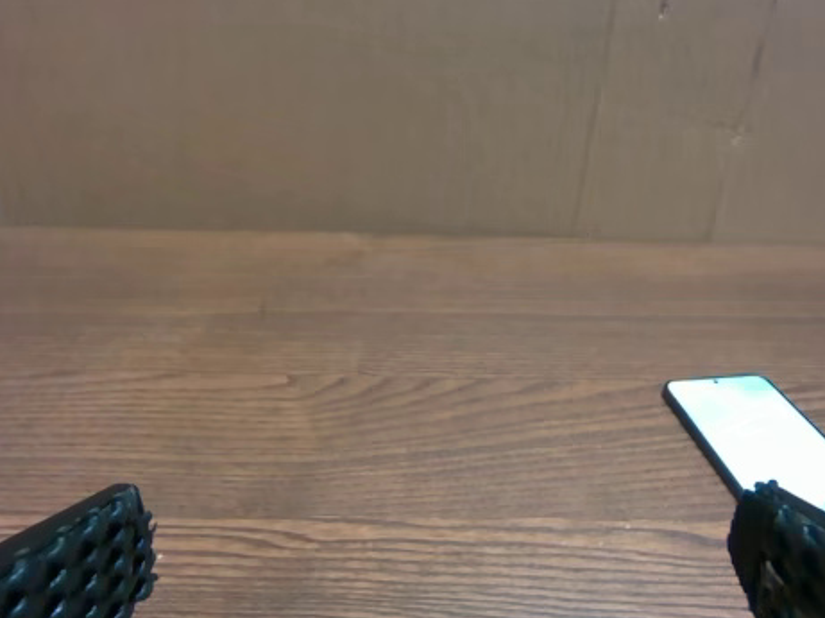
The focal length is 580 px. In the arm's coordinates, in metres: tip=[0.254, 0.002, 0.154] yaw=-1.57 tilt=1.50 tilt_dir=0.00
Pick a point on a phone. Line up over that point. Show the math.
Phone: pixel (761, 443)
Where the gripper would land: below the image
Error right in the image ≈ 0.201 m
Error up in the image ≈ 0.190 m
Image right, in the arm's axes = (cos(yaw), sin(yaw)) = (cos(-1.57), sin(-1.57)) = (0.001, -1.000)
Image up, in the arm's axes = (-sin(yaw), cos(yaw)) = (1.000, 0.001)
Move = error right × image right + error up × image up = 0.201 × (0.001, -1.000) + 0.190 × (1.000, 0.001) = (0.190, -0.201) m
Goal = tip + move = (0.254, 0.002) + (0.190, -0.201) = (0.444, -0.199) m
Length of the move = √(0.190² + (-0.201)²) = 0.277 m
Lined up already (within 0.02 m)? 0.277 ≥ 0.02, so no
